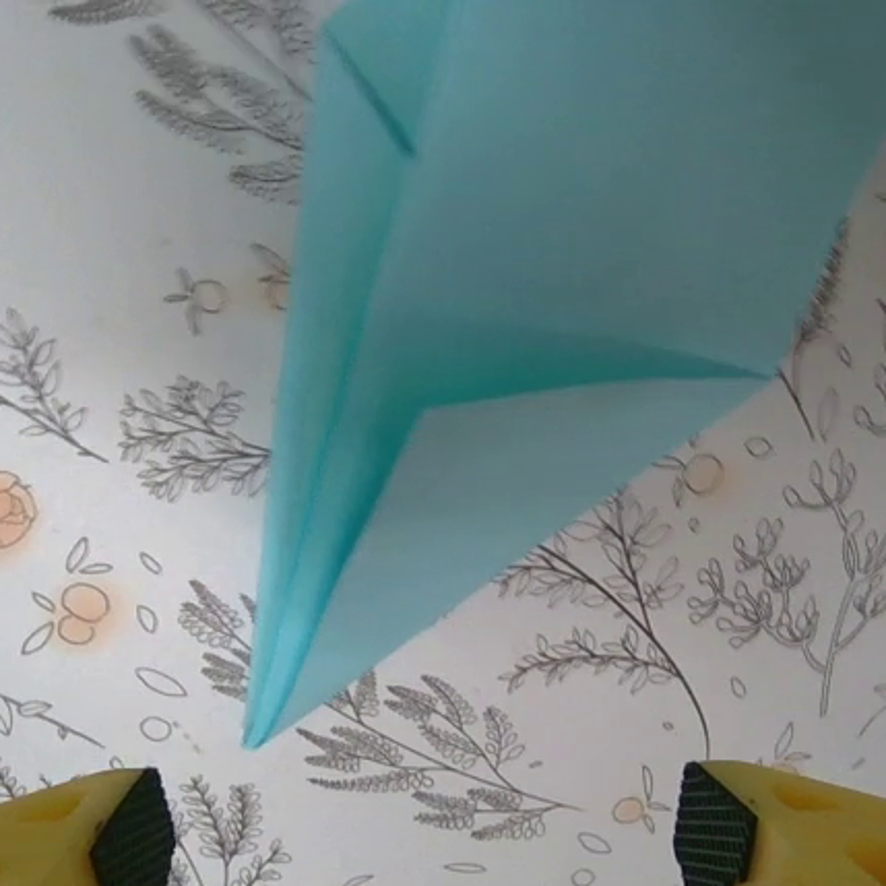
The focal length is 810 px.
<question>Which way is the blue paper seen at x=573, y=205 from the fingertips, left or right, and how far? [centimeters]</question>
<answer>right by 2.8 cm</answer>
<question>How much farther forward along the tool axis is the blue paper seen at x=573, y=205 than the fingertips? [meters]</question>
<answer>0.084 m</answer>
